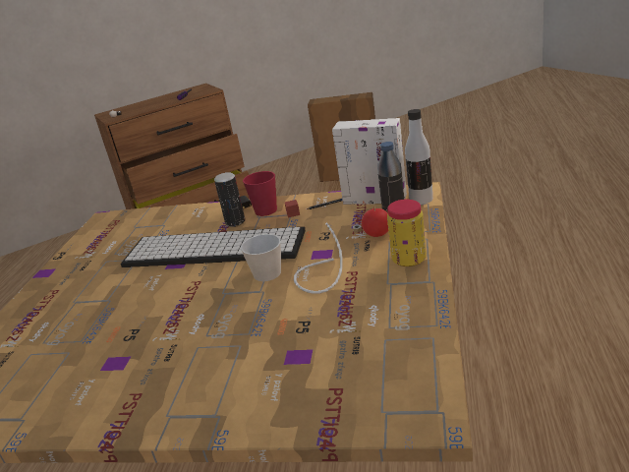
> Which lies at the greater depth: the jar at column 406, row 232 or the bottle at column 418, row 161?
The bottle.
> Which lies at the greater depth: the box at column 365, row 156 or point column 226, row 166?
Point column 226, row 166.
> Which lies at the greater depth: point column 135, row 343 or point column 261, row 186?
Point column 261, row 186.
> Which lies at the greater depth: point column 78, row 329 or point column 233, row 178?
Point column 233, row 178.
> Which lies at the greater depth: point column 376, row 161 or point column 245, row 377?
Point column 376, row 161.
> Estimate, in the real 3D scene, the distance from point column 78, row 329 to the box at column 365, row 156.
0.77 m.
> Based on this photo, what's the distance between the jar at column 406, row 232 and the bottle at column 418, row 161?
0.30 m.
